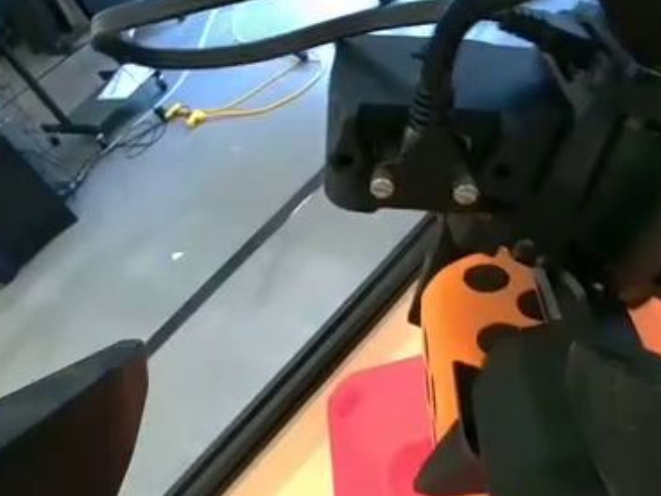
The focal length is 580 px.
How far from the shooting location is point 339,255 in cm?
166.3

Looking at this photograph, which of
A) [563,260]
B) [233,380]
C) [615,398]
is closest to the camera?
[615,398]

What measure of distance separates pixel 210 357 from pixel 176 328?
0.192 metres

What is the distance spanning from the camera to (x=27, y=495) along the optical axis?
0.220 feet

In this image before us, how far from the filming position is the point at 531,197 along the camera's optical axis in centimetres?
17.4

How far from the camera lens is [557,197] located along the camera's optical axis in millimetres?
172

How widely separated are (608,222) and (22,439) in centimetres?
15.7

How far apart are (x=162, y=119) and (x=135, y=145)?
0.198 metres

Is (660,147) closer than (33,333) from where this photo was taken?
Yes

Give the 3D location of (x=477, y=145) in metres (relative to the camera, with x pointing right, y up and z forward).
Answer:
(0.040, 0.028, 0.164)

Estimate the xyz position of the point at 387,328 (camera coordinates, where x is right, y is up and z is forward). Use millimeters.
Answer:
(42, -59, 429)

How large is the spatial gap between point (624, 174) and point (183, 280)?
5.871 feet

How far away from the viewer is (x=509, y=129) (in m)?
0.160

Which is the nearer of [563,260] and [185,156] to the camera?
[563,260]

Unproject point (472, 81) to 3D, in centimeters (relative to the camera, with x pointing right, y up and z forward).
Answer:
(3.9, 4.6, 16.5)

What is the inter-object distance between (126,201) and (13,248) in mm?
498

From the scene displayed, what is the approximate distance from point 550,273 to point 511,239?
0.052 ft

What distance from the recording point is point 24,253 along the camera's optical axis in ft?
7.699

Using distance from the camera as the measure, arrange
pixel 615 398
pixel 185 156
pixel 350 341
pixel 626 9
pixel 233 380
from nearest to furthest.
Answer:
1. pixel 615 398
2. pixel 626 9
3. pixel 350 341
4. pixel 233 380
5. pixel 185 156

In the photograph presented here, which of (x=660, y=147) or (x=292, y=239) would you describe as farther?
(x=292, y=239)

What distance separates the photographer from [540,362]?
14.0 centimetres

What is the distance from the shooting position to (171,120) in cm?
281.5

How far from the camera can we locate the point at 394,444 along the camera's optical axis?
1.170 ft
